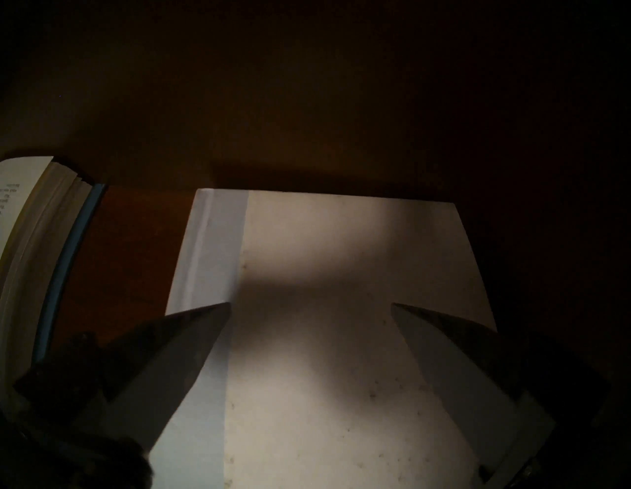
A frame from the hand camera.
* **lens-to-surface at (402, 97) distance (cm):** 12
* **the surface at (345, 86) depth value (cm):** 12
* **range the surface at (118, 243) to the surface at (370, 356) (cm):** 18
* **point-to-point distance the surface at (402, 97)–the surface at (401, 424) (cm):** 17
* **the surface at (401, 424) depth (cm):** 10
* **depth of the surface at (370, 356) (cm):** 12
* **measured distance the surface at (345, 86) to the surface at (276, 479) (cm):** 19
